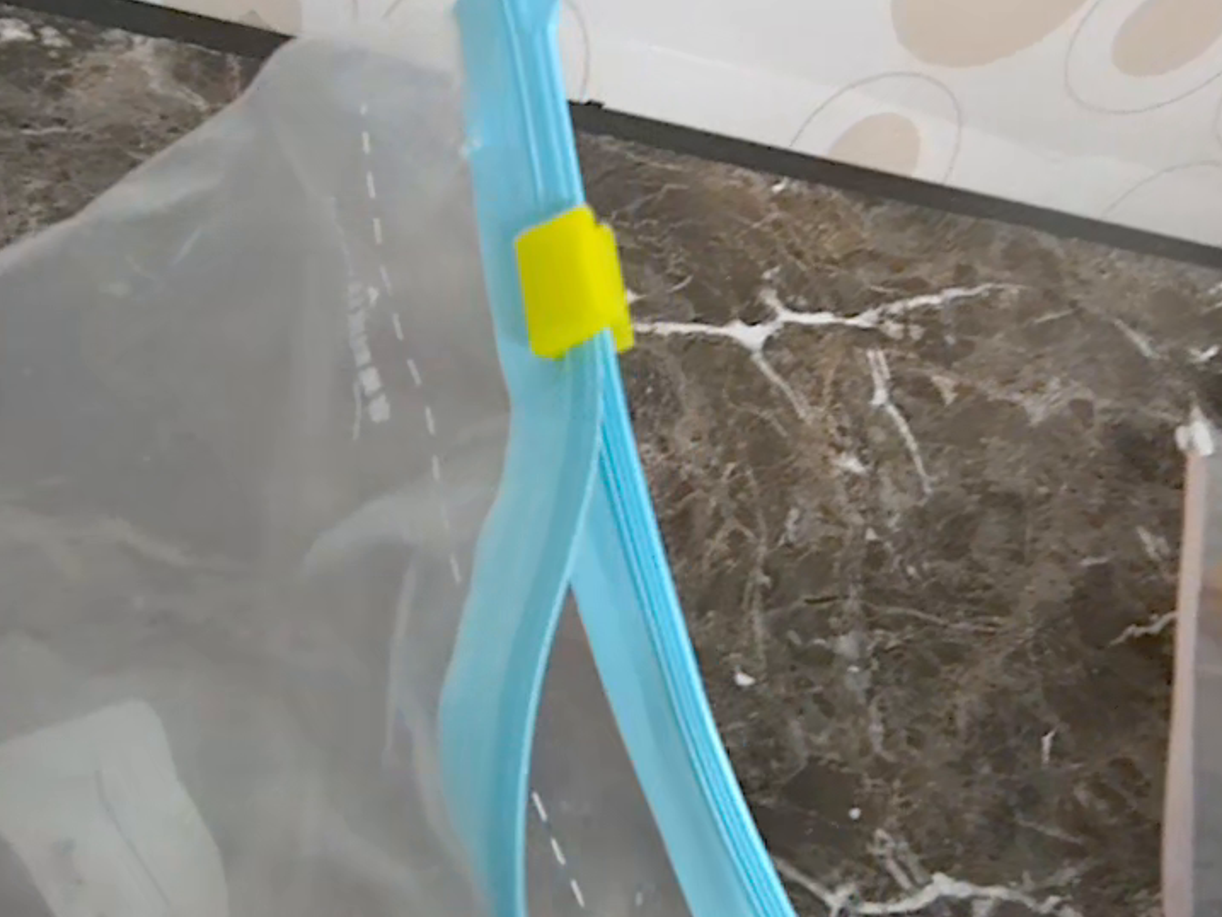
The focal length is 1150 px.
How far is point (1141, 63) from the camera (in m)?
0.59
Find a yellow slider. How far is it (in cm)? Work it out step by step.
Location: (575, 287)
Edges: (561, 216), (583, 343)
Size in the image = sqrt((583 - 561)^2 + (343 - 216)^2) = 129 px
Physical size: about 1.4 cm
Distance = focal length * physical size / size in the image = 1150 * 1.4 / 129 = 12.5 cm
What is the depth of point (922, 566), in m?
0.47
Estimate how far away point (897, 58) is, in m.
0.57
